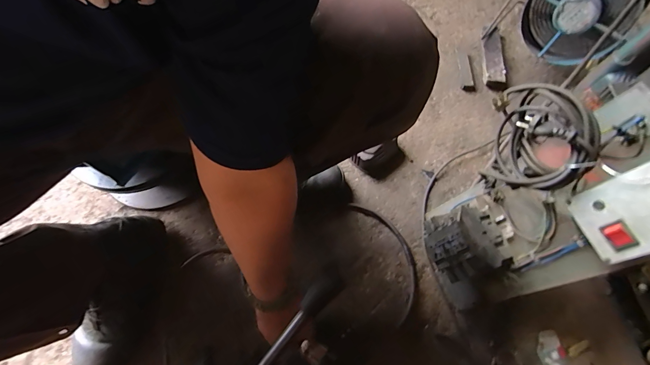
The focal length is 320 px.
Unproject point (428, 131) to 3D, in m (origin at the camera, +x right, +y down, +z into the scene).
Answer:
(0.240, -0.118, 0.732)

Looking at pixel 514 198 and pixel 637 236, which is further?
pixel 514 198

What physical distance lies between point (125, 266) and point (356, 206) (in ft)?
1.42

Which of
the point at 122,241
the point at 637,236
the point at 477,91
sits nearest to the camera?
the point at 637,236

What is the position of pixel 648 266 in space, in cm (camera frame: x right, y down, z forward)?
(48.3, 12.6, 47.4)

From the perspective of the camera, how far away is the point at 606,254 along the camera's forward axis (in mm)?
394

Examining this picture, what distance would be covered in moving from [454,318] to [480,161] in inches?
13.50

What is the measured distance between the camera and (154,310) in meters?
0.54

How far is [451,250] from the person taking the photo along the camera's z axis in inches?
19.12

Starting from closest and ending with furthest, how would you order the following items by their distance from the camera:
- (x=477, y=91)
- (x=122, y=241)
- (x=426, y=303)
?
(x=122, y=241)
(x=426, y=303)
(x=477, y=91)

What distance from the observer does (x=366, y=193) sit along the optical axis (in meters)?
0.68

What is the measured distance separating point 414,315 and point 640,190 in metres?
0.39

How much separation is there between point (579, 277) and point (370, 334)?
0.33 m

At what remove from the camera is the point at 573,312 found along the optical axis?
56.4cm

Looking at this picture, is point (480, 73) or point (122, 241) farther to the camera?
point (480, 73)

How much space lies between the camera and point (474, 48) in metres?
0.82

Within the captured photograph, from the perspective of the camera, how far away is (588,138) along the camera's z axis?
388 millimetres

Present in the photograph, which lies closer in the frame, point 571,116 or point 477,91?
point 571,116

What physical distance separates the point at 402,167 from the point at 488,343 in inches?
14.73

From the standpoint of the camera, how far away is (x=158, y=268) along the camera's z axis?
0.57 m

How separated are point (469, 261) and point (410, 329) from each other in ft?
0.64

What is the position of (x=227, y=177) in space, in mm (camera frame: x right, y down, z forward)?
(-89, -4, 289)

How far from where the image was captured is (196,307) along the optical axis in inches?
23.06
